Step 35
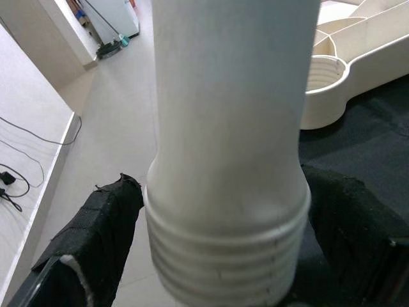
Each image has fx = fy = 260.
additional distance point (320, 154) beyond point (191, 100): 124 mm
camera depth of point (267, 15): 52 mm
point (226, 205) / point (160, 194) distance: 19 mm
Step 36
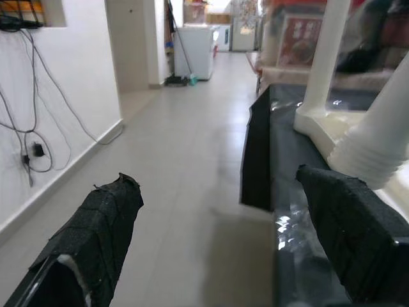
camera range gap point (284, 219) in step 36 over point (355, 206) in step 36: 184 mm
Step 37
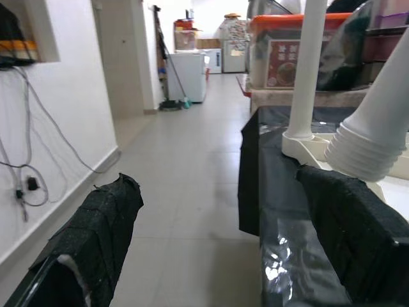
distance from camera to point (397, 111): 205 mm
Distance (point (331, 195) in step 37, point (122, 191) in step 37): 68 mm
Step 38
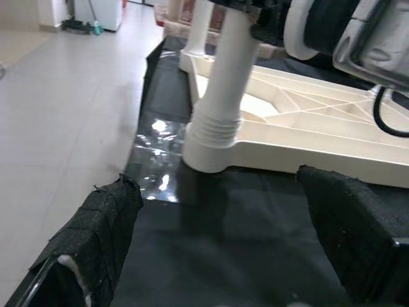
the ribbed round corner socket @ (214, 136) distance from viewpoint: 248 mm
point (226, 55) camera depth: 213 mm
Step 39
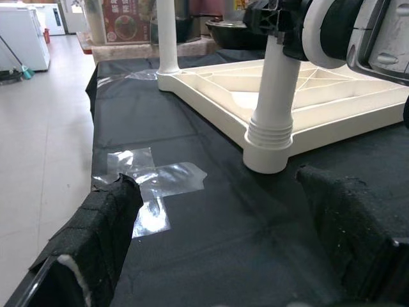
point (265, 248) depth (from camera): 207 mm
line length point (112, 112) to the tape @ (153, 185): 224 mm
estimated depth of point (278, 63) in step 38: 786 mm
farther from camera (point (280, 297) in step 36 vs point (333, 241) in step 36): point (280, 297) in step 36
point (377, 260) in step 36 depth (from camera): 63 mm
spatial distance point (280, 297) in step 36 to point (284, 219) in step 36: 85 mm
